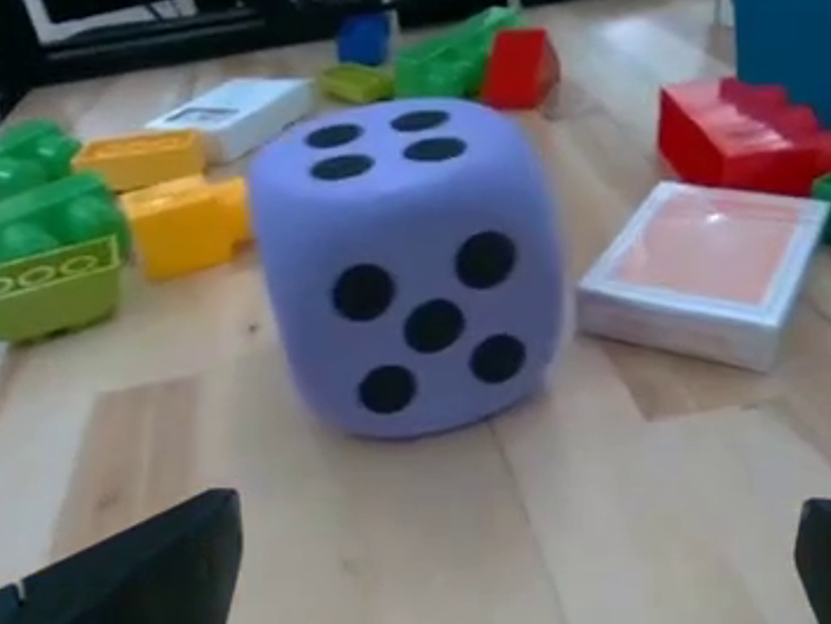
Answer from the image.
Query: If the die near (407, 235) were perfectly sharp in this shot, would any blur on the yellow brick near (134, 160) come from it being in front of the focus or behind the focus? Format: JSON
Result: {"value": "behind the focus"}
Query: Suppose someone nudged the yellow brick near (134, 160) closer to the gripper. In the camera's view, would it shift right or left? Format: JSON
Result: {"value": "right"}
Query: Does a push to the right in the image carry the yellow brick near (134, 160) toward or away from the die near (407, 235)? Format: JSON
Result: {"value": "toward"}
